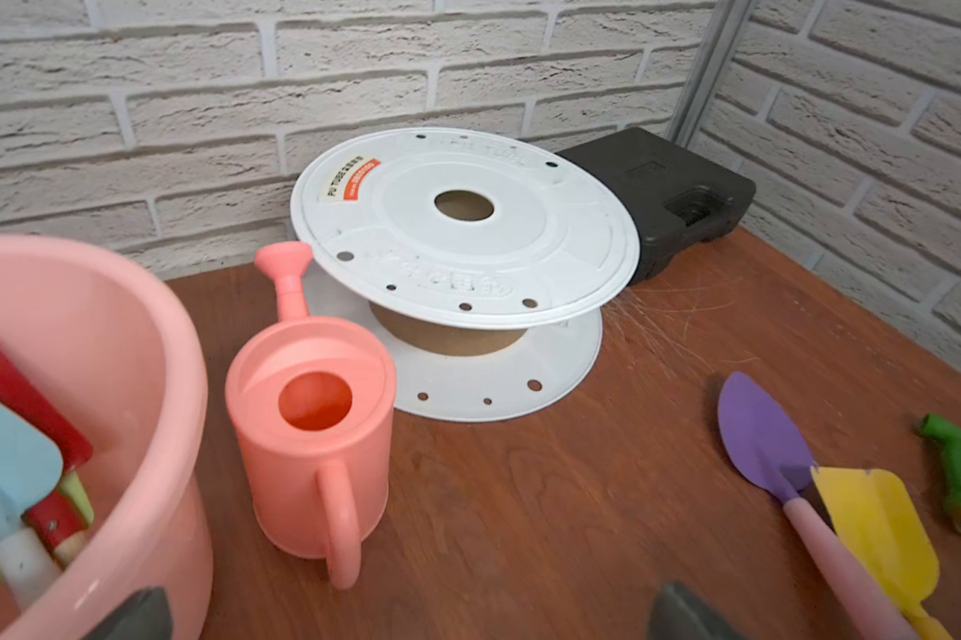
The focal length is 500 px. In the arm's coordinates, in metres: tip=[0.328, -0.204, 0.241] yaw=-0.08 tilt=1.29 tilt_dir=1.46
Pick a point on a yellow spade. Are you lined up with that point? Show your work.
Yellow spade: pixel (868, 501)
Where the gripper would land, going straight down: below the image
Error right in the image ≈ 0.357 m
Error up in the image ≈ 0.148 m
Image right, in the arm's axes = (cos(yaw), sin(yaw)) = (cos(-0.08), sin(-0.08)) = (0.997, -0.080)
Image up, in the arm's axes = (-sin(yaw), cos(yaw)) = (0.080, 0.997)
Move = error right × image right + error up × image up = 0.357 × (0.997, -0.080) + 0.148 × (0.080, 0.997) = (0.368, 0.119) m
New position = tip + move = (0.328, -0.204) + (0.368, 0.119) = (0.696, -0.085) m
Distance to move = √(0.368² + 0.119²) = 0.387 m
Lined up (within 0.02 m)? 0.387 ≥ 0.02, so no
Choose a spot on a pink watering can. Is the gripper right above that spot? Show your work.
Pink watering can: pixel (311, 383)
Where the gripper would land, going straight down: below the image
Error right in the image ≈ -0.044 m
Error up in the image ≈ 0.152 m
Image right, in the arm's axes = (cos(yaw), sin(yaw)) = (cos(-0.08), sin(-0.08)) = (0.997, -0.080)
Image up, in the arm's axes = (-sin(yaw), cos(yaw)) = (0.080, 0.997)
Move = error right × image right + error up × image up = -0.044 × (0.997, -0.080) + 0.152 × (0.080, 0.997) = (-0.032, 0.155) m
New position = tip + move = (0.328, -0.204) + (-0.032, 0.155) = (0.296, -0.049) m
Distance to move = √((-0.032)² + 0.155²) = 0.158 m
Lined up (within 0.02 m)? 0.158 ≥ 0.02, so no
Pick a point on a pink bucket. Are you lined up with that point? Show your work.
Pink bucket: pixel (87, 321)
Where the gripper would land, going straight down: below the image
Error right in the image ≈ -0.156 m
Error up in the image ≈ 0.152 m
Image right, in the arm's axes = (cos(yaw), sin(yaw)) = (cos(-0.08), sin(-0.08)) = (0.997, -0.080)
Image up, in the arm's axes = (-sin(yaw), cos(yaw)) = (0.080, 0.997)
Move = error right × image right + error up × image up = -0.156 × (0.997, -0.080) + 0.152 × (0.080, 0.997) = (-0.143, 0.164) m
New position = tip + move = (0.328, -0.204) + (-0.143, 0.164) = (0.185, -0.040) m
Distance to move = √((-0.143)² + 0.164²) = 0.218 m
Lined up (within 0.02 m)? 0.218 ≥ 0.02, so no
